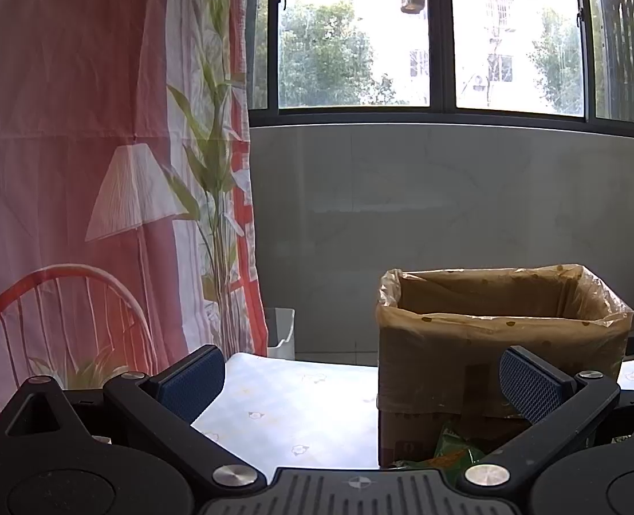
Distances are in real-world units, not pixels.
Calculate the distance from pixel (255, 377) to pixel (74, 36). 63.2 cm
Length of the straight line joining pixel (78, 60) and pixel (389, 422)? 58.3 cm
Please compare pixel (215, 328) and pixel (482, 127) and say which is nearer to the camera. pixel (215, 328)
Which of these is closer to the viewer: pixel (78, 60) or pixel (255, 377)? pixel (78, 60)
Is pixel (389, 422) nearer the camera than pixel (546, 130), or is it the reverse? pixel (389, 422)
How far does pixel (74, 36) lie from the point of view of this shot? 40.9 cm
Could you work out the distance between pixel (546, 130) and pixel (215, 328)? 152.4 cm
